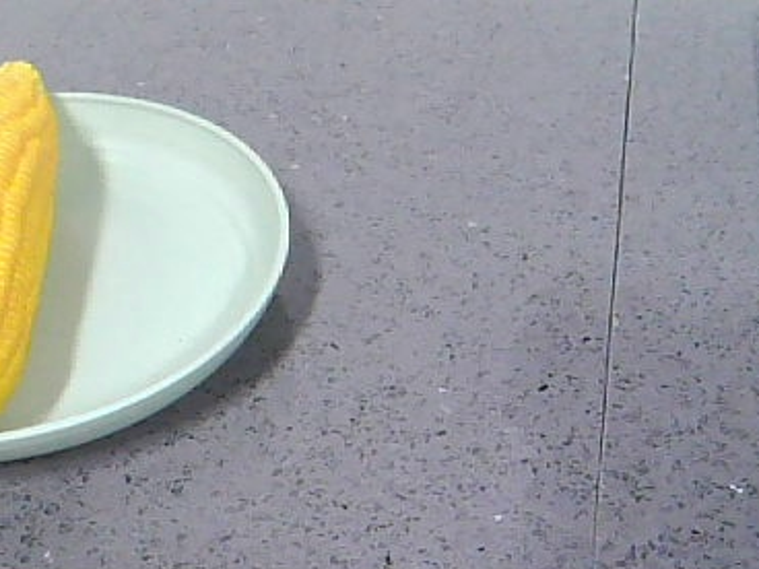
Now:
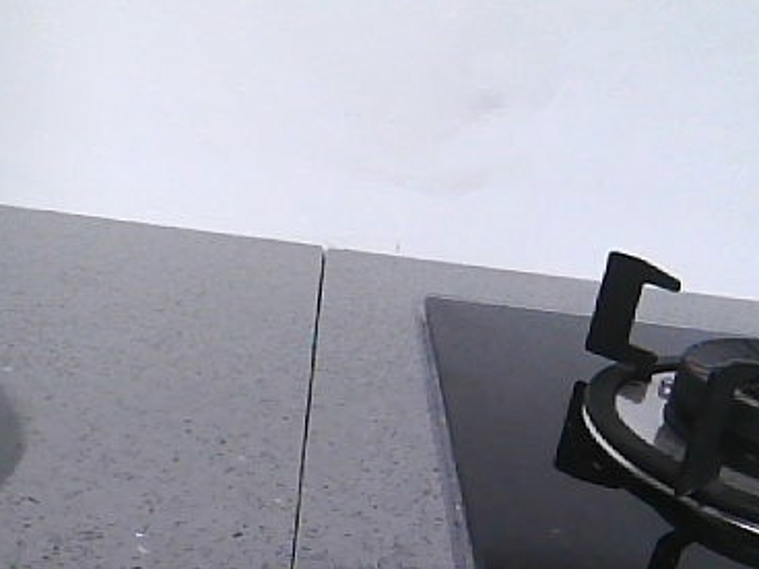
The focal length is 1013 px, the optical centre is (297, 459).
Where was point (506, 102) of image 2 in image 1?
out of view
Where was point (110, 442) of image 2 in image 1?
[405, 263]
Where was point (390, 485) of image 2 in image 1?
[715, 312]
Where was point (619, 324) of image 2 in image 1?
out of view
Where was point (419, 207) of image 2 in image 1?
out of view
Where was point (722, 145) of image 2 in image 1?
out of view
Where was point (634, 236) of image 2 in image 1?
out of view
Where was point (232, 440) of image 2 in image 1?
[534, 254]
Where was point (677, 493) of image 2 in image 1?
out of view
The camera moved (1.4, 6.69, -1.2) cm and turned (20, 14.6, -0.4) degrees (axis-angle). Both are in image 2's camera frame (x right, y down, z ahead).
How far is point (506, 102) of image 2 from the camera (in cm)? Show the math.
Same point in image 1: out of view, so can't triangulate
Depth ~ 65.1 cm
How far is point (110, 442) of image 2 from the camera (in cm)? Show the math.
Same point in image 1: (405, 263)
Lens distortion: small
With the camera's turn undone = (405, 263) rotated by (-20, -14.6, 0.4) degrees = (143, 622)
Disparity in y = 622 - 442 = 180 px
Pixels from centre = 622 - 459 = 163 px
Depth = (focal length * move down - pixels from centre * move ahead) / disparity = (1013 * 6.69 - 163 * (-1.2)) / 180 = (6776.97 - (-195.6)) / 180 = 6972.57 / 180 = 38.7 cm
